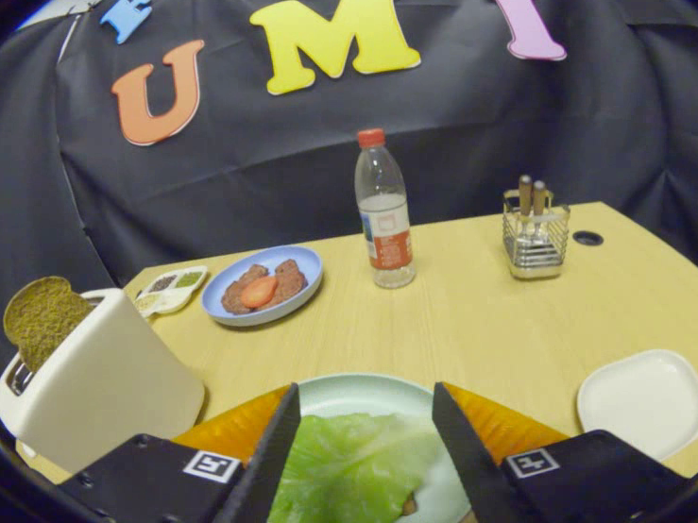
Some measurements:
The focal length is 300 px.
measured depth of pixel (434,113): 58.2 centimeters
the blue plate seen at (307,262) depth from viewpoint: 50.5 centimeters
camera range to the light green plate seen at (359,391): 24.9 centimeters
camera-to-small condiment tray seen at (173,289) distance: 53.3 centimeters
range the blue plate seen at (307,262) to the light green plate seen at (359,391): 29.7 centimeters
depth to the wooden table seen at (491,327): 30.7 centimeters
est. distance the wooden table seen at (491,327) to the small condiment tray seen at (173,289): 55.9 centimeters
